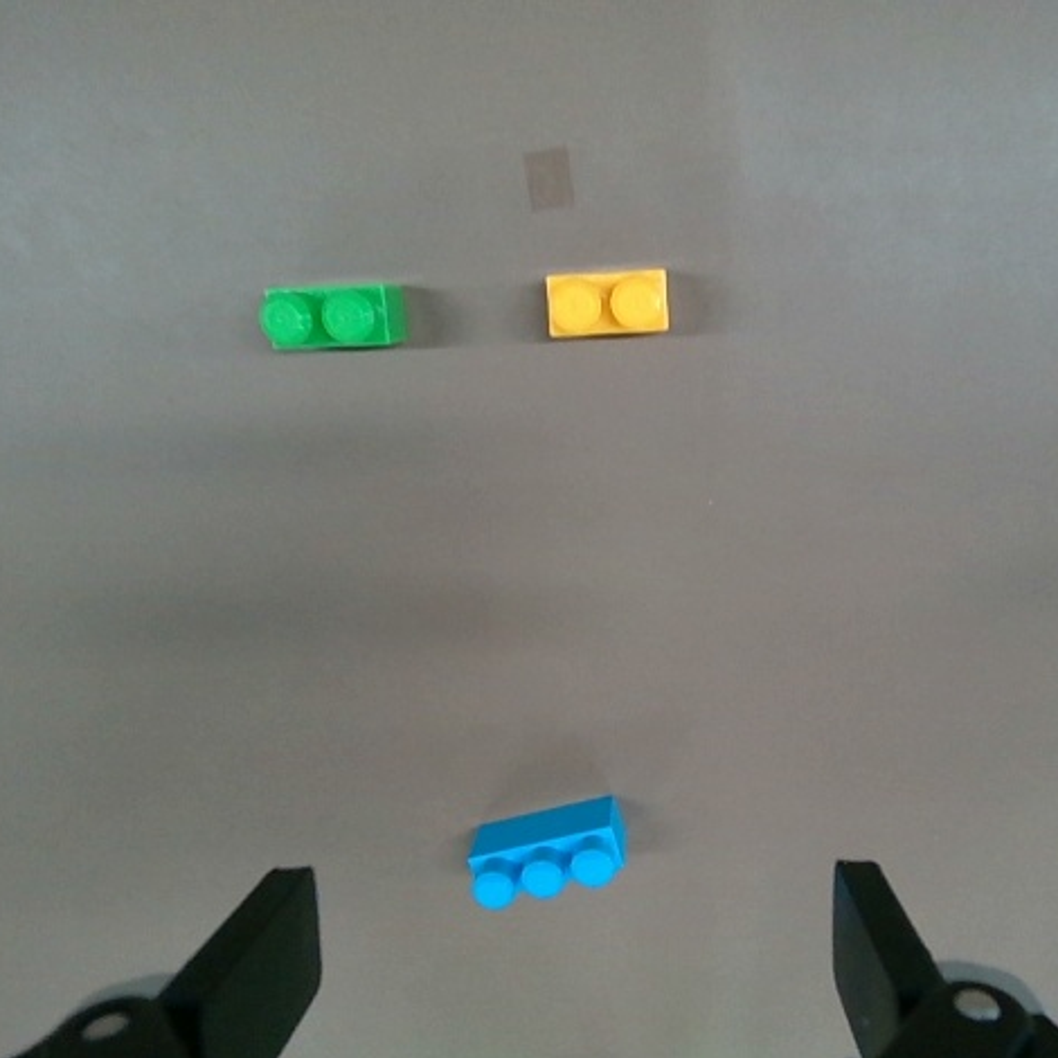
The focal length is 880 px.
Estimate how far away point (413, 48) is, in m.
0.454
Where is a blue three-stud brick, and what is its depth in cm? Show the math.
Pixel: (548, 849)
Edges: (471, 871), (627, 835)
Size in pixels = sqrt((627 - 471)**2 + (871 - 835)**2) = 160 px
Physical size ~ 10.1 cm
Distance = focal length * physical size / size in pixels = 880 * 10.1 / 160 = 55.5 cm
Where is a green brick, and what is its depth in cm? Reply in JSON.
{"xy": [338, 316], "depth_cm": 44.4}
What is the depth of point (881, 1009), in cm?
12.2
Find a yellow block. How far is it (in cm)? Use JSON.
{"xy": [606, 302], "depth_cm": 45.5}
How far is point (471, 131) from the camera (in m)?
0.466
